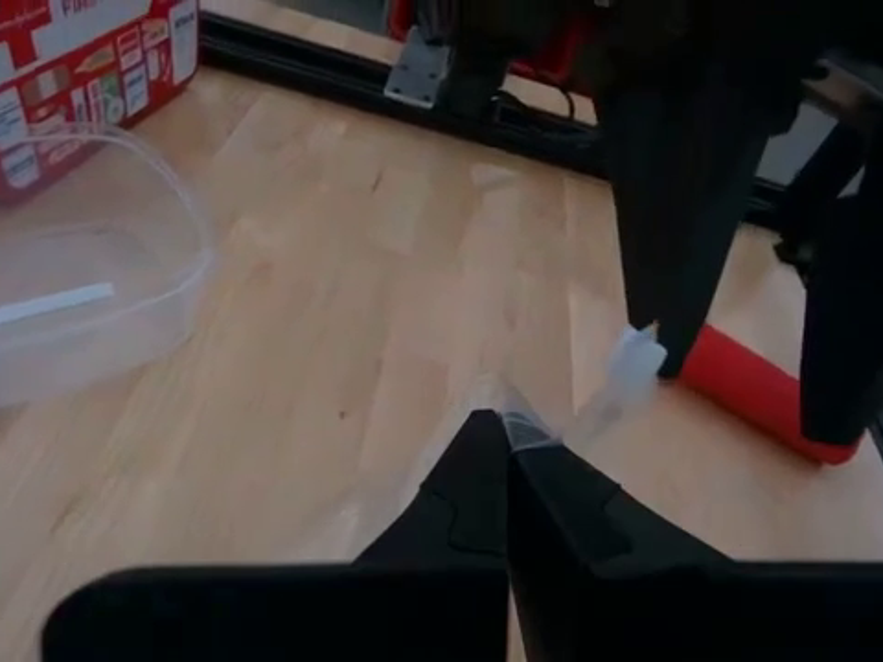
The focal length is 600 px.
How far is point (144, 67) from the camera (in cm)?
45.8
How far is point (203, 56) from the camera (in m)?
0.558
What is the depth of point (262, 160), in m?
0.490
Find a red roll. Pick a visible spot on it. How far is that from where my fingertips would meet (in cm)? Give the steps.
Where the fingertips would meet: at (506, 440), depth ≈ 11.0 cm
Red roll: at (760, 396), depth ≈ 40.5 cm
Forward = object depth - fingertip depth = 40.5 - 11.0 = 29.5 cm
Right of the fingertips ≈ 20.1 cm
Down from the fingertips ≈ 2.2 cm
Straight-line distance = √(forward² + right² + down²) = √(29.5² + 20.1² + 2.2²) = 35.8 cm
